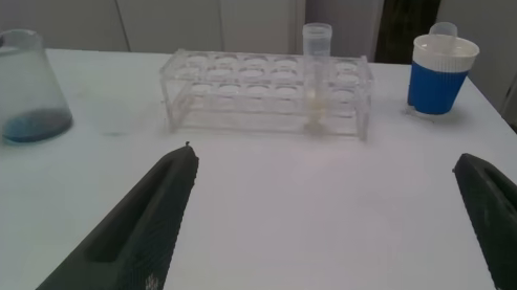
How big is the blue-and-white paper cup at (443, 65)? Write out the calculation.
Real size ≈ 9.6 cm
Opposite edges: (438, 114), (447, 36)
Apparent size = √((447 - 438)² + (114 - 36)²) = 79 px
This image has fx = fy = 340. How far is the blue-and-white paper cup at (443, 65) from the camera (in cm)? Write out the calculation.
Depth = focal length × real size / apparent size = 340 × 9.6 / 79 = 41.3 cm
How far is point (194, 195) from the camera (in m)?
0.33
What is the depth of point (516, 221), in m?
0.09
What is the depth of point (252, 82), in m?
0.39
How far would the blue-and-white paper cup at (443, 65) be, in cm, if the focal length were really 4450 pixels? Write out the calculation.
Depth = focal length × real size / apparent size = 4450 × 9.6 / 79 = 540.8 cm
